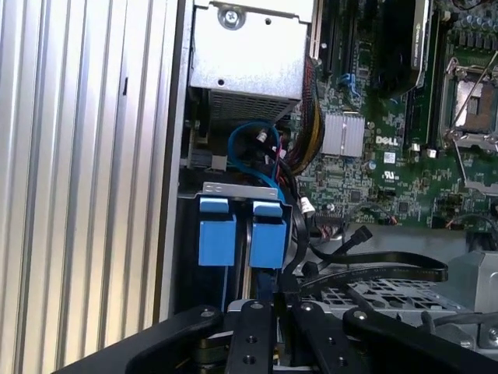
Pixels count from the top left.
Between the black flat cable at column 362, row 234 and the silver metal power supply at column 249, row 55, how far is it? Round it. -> 8 inches
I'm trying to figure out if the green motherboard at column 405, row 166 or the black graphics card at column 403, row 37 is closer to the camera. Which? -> the black graphics card
